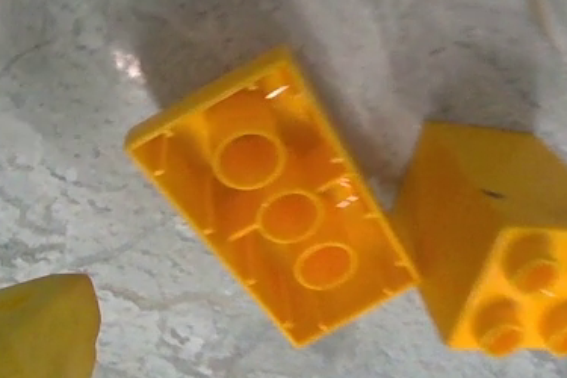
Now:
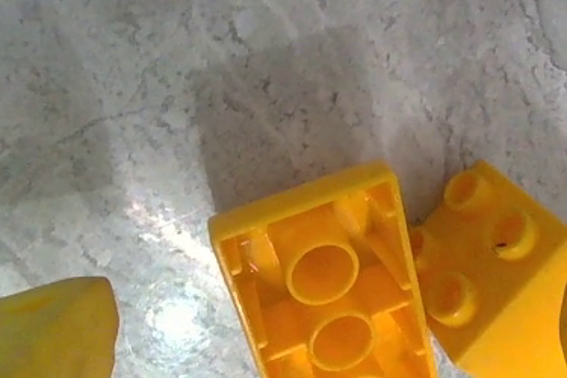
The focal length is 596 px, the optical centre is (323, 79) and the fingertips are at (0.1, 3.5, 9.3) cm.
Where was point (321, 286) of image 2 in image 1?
[250, 173]
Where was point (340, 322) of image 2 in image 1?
[283, 200]
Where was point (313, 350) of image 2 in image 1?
[263, 226]
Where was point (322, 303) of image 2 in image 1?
[256, 187]
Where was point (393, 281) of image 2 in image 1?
[327, 157]
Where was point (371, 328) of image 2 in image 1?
[315, 203]
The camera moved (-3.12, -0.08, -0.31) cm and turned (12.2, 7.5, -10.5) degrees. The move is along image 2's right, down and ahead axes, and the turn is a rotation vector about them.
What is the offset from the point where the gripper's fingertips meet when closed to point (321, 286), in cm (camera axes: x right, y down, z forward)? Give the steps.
Match in image 1: (250, 173)
Lens distortion: small
Without the rotation = (250, 173) rotated by (-12.2, -7.5, 10.5) degrees = (133, 290)
Disparity in x = 133 - 321 = -188 px
Pixels from centre = 133 - 323 = -190 px
Depth = (focal length × move right - pixels from centre × move ahead) / disparity = (596 × (-3.12) - (-190) × (-0.31)) / (-188) = (-1859.52 - 58.9) / (-188) = -1918.42 / (-188) = 10.2 cm
Right of the camera = (x - centre x) × depth / focal length = (321 - 323) × 10.2 / 596 = 0.0 cm
Down from the camera = (y - centre y) × depth / focal length = (286 - 79) × 10.2 / 596 = 3.5 cm
From the fingertips = (right, down, depth) - fingertips = (0.0, 3.5, 10.2) - (0.1, 3.5, 9.3) = (-0.1, 0.0, 0.9) cm
Between the fingers? maybe
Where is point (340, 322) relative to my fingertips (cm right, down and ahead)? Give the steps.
Match in image 1: (283, 200)
Lens distortion: small
Without the rotation = (283, 200) rotated by (-12.2, -7.5, 10.5) degrees = (162, 326)
Disparity in x = 162 - 340 = -178 px
Pixels from centre = 162 - 323 = -161 px
Depth = (focal length × move right - pixels from centre × move ahead) / disparity = (596 × (-3.12) - (-161) × (-0.31)) / (-178) = (-1859.52 - 49.91) / (-178) = -1909.43 / (-178) = 10.7 cm
Right of the camera = (x - centre x) × depth / focal length = (340 - 323) × 10.7 / 596 = 0.3 cm
Down from the camera = (y - centre y) × depth / focal length = (322 - 79) × 10.7 / 596 = 4.4 cm
From the fingertips = (right, down, depth) - fingertips = (0.3, 4.4, 10.7) - (0.1, 3.5, 9.3) = (0.2, 0.9, 1.4) cm
Between the fingers? maybe
